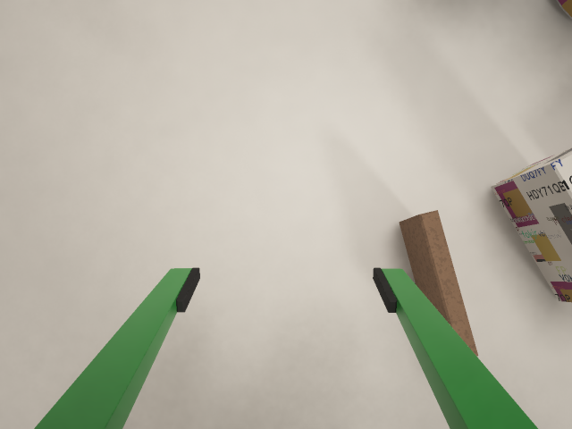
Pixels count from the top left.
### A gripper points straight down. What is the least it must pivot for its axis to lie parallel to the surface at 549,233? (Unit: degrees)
0°.

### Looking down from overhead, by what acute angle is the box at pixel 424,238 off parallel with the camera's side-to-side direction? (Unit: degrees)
77°.

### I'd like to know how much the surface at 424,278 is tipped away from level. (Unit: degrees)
90°.

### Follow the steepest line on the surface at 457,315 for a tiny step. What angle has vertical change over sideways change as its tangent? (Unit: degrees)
0°.

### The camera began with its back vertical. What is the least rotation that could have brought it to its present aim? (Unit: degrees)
82°.

